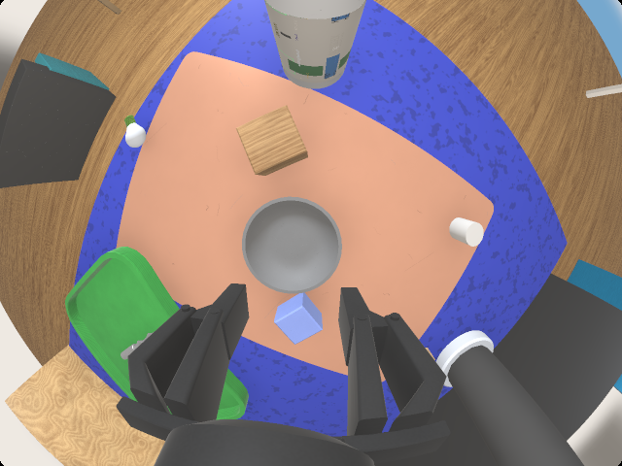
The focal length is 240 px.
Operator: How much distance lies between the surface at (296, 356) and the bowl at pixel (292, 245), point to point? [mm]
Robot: ~136 mm
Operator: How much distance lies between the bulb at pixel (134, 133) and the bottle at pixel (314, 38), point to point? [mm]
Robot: ~192 mm
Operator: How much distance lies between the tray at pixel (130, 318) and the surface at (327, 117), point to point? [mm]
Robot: ~341 mm
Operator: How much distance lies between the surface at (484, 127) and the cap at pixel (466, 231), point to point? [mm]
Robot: ~124 mm
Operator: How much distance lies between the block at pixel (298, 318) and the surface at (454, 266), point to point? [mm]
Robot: ~175 mm
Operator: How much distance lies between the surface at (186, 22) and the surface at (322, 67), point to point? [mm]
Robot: ~1490 mm
